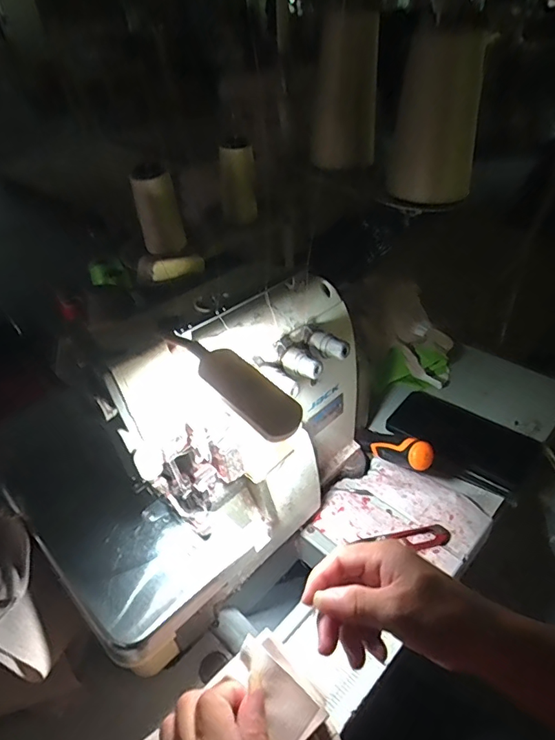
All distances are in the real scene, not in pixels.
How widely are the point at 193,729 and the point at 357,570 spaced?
0.132 meters

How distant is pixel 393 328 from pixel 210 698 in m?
0.464

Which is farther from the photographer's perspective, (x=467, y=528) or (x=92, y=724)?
(x=467, y=528)

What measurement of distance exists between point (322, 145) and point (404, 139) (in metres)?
0.121

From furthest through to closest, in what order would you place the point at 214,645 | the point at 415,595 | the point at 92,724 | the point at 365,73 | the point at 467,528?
the point at 365,73 > the point at 467,528 > the point at 214,645 > the point at 92,724 > the point at 415,595

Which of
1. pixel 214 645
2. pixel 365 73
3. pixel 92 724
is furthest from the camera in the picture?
pixel 365 73

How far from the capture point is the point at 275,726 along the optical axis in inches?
11.39

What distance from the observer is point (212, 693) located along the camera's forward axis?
281 millimetres

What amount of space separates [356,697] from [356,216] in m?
0.569

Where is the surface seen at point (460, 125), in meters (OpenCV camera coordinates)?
(0.195, -0.260, 0.507)

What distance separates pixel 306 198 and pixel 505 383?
397 millimetres

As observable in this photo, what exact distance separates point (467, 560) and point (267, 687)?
9.71 inches

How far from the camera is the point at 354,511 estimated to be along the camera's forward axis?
493 millimetres

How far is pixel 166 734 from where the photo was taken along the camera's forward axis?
0.289m

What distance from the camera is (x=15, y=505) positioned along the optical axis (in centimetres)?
39.9

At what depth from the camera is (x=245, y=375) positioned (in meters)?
0.303

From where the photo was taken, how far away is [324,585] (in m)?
0.313

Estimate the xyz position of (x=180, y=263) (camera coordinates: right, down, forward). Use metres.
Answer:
(-0.093, -0.102, 0.458)

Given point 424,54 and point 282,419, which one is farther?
point 424,54

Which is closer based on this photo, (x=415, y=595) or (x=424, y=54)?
(x=415, y=595)

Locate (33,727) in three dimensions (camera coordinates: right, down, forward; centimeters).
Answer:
(-17.8, 26.0, 34.7)

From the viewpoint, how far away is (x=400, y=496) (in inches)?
19.61

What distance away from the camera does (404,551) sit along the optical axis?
305 millimetres
